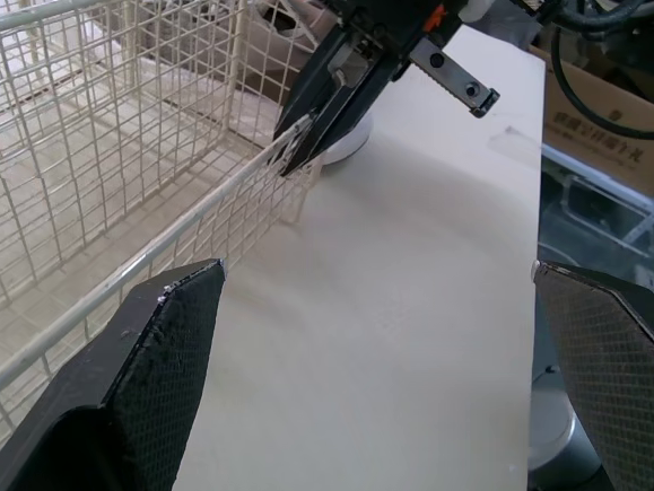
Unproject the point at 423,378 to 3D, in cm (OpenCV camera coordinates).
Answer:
(5.4, 7.6, 25.3)

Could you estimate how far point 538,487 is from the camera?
362mm

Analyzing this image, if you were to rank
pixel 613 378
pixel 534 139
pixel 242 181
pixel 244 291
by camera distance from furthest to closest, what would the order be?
1. pixel 534 139
2. pixel 244 291
3. pixel 242 181
4. pixel 613 378

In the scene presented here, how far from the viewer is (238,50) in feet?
0.836

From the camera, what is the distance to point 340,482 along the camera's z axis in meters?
0.205

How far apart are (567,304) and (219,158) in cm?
27.5

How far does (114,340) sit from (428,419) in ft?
0.685

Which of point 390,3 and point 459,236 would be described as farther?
point 459,236

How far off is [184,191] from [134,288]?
227 mm

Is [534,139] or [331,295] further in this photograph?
[534,139]

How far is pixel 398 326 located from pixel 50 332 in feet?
0.649

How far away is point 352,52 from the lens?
0.205 m

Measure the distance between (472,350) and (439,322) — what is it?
0.026 metres

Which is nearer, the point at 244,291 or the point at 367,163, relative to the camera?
the point at 244,291

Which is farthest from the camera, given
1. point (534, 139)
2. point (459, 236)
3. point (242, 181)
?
point (534, 139)

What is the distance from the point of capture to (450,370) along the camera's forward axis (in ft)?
0.857

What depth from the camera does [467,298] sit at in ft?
0.992

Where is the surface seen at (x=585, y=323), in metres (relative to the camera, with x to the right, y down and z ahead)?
(0.047, 0.014, 0.080)

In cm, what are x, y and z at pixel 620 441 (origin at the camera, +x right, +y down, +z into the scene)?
(4.7, 3.2, 7.0)

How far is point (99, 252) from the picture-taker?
0.248 meters

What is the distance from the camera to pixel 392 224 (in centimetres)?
32.9

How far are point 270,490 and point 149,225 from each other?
0.530ft

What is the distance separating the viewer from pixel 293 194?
300 mm
